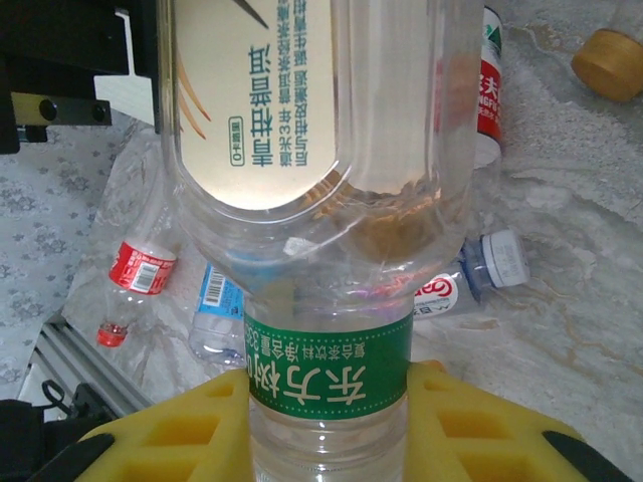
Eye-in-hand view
Q: If some code reports x(the white cap at (503, 251)) < x(the plastic bottle at (215, 338)) for this photo, which way across the image, right or left, does its x-axis run?
A: Left.
Q: If the plastic bottle at (215, 338) tows the white cap at (503, 251) behind it, which way is the pair heading in the image, right or left?
A: Left.
